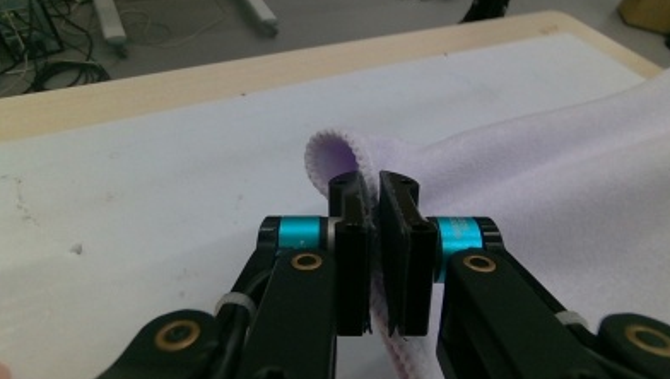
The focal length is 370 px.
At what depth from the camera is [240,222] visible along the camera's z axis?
0.205 metres

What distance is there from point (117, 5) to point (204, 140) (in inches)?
65.99

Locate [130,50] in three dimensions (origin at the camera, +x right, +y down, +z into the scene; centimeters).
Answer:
(-74.5, -50.8, 133.6)

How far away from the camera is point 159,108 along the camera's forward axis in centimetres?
26.0

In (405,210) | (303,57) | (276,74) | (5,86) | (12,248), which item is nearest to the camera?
(405,210)

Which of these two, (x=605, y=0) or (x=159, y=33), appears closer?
(x=159, y=33)

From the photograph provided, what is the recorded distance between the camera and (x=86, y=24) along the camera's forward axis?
4.571 ft

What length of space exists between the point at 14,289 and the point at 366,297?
0.174 meters

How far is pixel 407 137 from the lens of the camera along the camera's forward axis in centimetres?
27.2

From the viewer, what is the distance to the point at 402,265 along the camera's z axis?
0.081m

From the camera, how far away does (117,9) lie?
1488 millimetres

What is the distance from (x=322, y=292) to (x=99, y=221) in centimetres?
17.9

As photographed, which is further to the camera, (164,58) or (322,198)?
(164,58)

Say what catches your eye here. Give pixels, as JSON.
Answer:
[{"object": "towel", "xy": [571, 176]}]

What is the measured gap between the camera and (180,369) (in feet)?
0.164

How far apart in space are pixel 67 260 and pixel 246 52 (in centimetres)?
140.6

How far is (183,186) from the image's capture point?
0.215m

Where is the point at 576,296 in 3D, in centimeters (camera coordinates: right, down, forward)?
(12.8, 5.7, 19.6)
